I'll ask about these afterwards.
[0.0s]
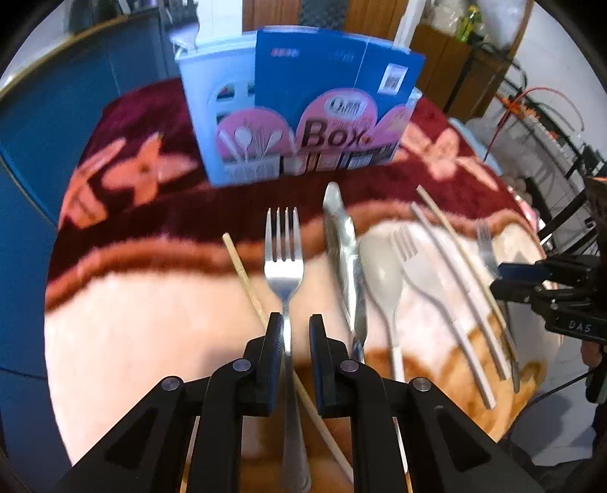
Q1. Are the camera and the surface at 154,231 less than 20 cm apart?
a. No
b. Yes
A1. b

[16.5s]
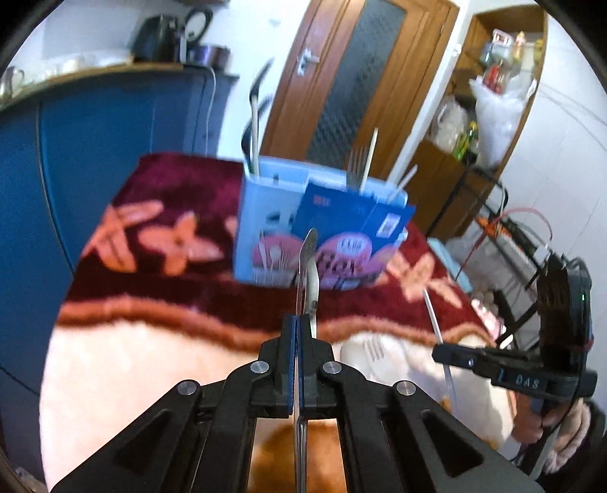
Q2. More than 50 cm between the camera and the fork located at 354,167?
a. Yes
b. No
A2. b

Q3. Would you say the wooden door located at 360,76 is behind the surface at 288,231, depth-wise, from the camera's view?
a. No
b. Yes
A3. b

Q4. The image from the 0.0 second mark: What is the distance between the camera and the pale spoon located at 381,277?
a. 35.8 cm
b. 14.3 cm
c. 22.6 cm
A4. b

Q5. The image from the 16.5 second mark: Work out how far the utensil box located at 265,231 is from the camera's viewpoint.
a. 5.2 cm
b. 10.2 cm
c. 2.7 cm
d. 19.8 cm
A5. d

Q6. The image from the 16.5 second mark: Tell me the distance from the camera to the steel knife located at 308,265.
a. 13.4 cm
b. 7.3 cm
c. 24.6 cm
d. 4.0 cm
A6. a

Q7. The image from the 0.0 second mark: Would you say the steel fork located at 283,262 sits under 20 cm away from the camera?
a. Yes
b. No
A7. a

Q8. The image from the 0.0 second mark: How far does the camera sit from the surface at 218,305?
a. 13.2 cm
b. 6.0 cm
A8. a

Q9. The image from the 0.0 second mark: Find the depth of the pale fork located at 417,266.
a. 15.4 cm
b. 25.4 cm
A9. a

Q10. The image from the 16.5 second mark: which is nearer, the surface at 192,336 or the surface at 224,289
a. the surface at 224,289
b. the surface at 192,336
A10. b

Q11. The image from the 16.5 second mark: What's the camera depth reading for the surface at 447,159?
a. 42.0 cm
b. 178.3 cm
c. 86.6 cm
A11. c

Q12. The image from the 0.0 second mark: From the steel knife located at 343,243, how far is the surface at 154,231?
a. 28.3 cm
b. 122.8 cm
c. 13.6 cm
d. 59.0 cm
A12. c

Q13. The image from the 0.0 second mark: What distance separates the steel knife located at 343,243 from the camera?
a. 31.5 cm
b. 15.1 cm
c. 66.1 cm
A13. b

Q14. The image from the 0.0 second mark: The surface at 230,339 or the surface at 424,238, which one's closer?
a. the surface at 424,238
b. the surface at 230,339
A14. b

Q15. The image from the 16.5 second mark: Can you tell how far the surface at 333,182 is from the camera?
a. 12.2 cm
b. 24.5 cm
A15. b

